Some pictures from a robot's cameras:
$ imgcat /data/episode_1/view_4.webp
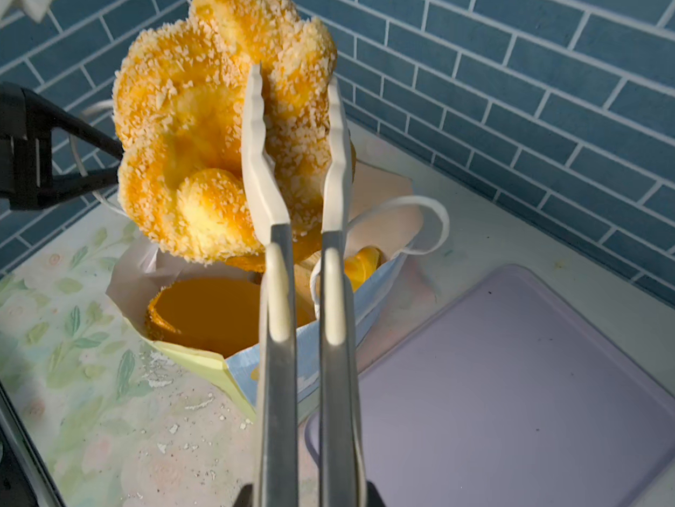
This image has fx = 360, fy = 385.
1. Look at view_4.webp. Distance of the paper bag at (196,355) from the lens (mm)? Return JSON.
{"answer_mm": 227}
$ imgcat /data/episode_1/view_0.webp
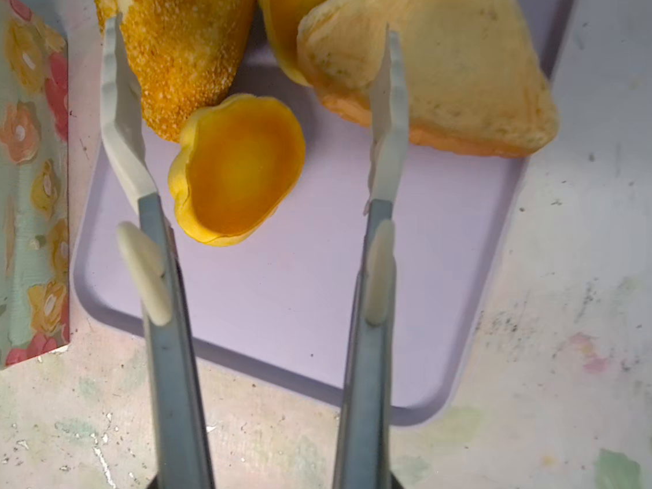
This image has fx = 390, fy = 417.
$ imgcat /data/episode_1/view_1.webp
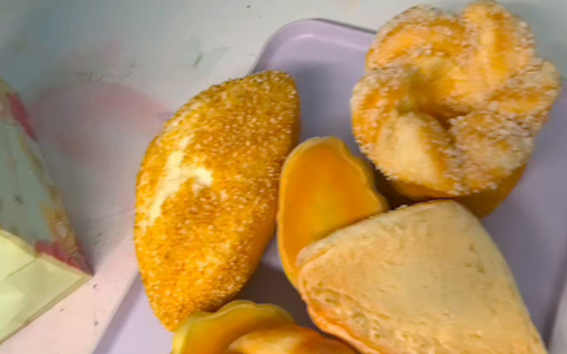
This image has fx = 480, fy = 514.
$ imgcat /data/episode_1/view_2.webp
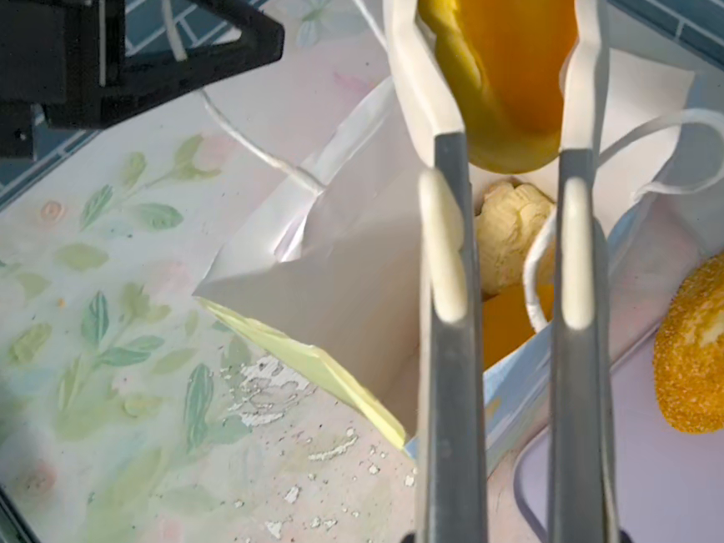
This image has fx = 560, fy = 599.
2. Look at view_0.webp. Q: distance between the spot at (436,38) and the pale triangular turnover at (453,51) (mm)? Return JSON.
{"answer_mm": 11}
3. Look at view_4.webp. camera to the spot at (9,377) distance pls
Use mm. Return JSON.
{"answer_mm": 478}
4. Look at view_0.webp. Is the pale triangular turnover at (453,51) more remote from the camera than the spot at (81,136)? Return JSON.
{"answer": false}
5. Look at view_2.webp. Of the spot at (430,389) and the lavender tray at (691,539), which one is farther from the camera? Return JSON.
{"answer": "lavender tray at (691,539)"}
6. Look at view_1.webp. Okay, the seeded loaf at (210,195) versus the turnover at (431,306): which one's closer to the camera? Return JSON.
{"answer": "turnover"}
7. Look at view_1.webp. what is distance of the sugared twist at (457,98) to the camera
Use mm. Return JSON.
{"answer_mm": 284}
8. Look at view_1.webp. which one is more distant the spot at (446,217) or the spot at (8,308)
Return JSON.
{"answer": "spot at (8,308)"}
